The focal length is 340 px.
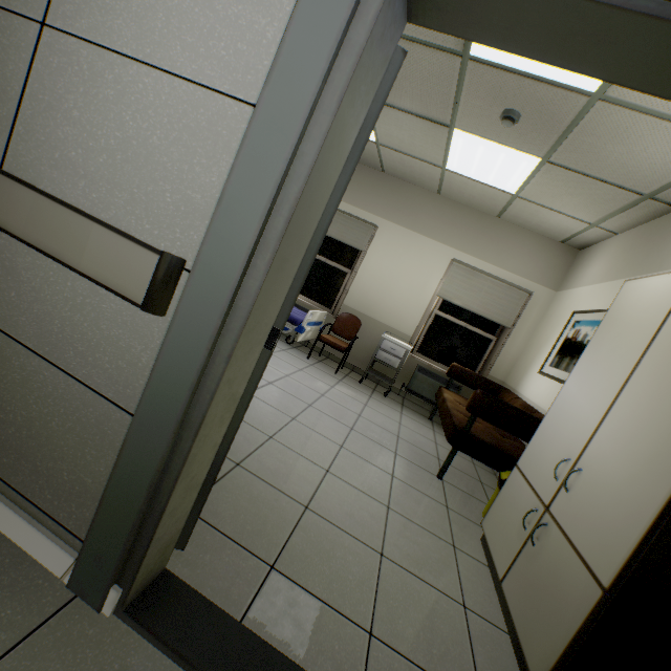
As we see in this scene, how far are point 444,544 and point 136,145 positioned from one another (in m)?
2.72

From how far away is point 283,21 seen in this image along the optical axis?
887 millimetres

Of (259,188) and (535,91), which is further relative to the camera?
(535,91)

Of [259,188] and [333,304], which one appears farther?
[333,304]

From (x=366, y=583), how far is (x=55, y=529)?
136 cm

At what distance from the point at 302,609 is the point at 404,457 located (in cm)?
214

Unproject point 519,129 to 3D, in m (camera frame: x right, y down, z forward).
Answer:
(1.72, -1.93, 3.14)

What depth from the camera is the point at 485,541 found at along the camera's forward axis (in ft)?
8.03

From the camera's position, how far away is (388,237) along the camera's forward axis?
5.75 metres

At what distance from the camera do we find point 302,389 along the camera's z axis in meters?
3.92

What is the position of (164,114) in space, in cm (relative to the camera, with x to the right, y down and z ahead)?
(-50, -65, 98)

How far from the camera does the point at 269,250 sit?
919 mm

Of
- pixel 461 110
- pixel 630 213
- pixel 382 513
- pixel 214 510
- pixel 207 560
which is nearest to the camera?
pixel 207 560

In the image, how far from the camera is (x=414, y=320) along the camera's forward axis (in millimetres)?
5711

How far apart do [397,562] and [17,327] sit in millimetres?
2109

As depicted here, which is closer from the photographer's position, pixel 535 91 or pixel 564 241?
pixel 535 91

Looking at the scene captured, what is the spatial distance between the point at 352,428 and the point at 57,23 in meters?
3.30

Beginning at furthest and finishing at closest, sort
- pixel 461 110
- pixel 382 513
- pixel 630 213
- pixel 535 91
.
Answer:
pixel 630 213
pixel 461 110
pixel 535 91
pixel 382 513

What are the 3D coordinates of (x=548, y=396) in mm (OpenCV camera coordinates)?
(2433, 699, 3826)

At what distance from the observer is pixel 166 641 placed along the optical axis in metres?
1.07

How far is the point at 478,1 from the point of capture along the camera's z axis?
0.84 m

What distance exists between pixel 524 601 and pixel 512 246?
16.1 feet

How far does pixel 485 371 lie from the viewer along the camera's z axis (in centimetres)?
547
